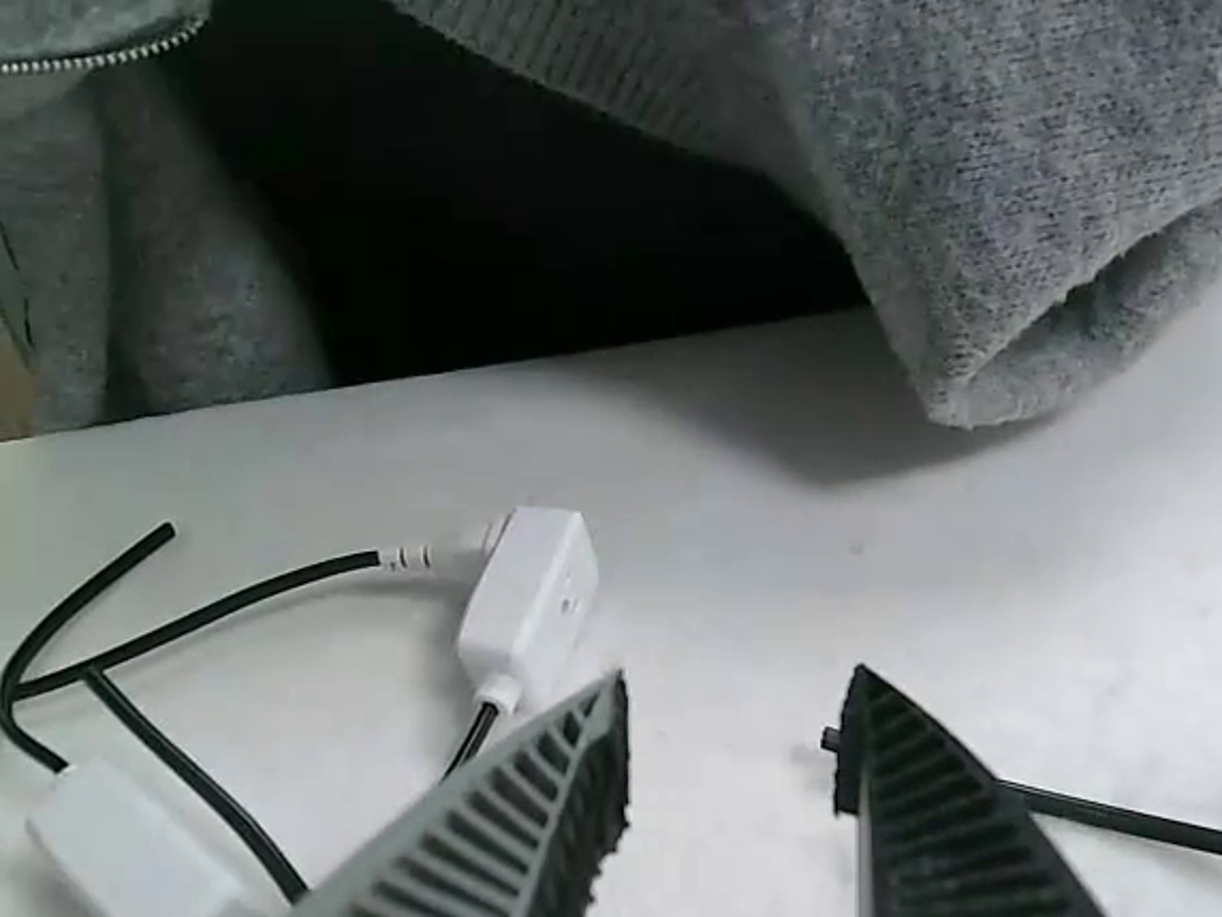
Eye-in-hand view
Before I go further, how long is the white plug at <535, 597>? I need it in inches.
2.0 inches
